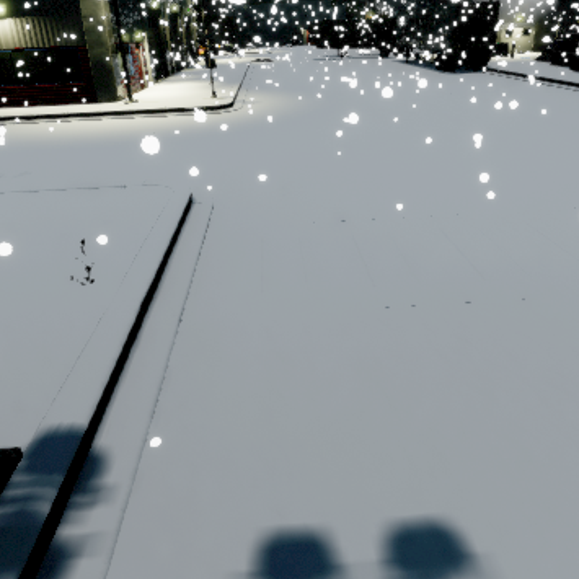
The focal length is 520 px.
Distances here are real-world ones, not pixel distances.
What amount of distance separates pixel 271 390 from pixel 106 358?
1.54 metres

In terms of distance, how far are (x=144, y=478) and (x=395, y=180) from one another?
27.6 feet

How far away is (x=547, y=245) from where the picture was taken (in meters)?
7.39

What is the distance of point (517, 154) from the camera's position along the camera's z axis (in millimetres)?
12327

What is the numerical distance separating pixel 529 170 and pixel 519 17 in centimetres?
4230

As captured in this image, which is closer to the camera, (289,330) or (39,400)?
(39,400)

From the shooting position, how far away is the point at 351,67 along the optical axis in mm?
39903

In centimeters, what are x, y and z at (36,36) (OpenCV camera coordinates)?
(-1109, -1112, 2221)

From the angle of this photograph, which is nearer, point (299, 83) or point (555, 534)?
point (555, 534)

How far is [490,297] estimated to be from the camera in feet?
20.1

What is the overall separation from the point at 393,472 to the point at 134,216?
20.6 ft

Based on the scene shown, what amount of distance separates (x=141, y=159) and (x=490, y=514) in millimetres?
12424

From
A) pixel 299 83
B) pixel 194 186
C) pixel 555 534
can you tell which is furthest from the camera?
pixel 299 83

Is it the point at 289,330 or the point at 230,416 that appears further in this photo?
the point at 289,330

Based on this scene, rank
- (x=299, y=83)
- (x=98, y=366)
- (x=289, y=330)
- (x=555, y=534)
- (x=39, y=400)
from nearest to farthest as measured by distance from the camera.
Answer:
(x=555, y=534), (x=39, y=400), (x=98, y=366), (x=289, y=330), (x=299, y=83)

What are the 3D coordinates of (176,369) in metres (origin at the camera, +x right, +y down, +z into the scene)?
(-1.09, 0.76, 5.16)

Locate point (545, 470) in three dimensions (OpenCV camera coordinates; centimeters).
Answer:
(185, 129, 386)

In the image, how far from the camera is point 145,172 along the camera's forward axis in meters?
12.3

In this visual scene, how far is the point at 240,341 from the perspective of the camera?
5530 millimetres

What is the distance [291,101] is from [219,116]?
14.6 ft

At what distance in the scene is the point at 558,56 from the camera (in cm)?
3039

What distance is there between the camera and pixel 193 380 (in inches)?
197

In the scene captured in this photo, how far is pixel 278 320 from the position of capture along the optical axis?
19.3ft
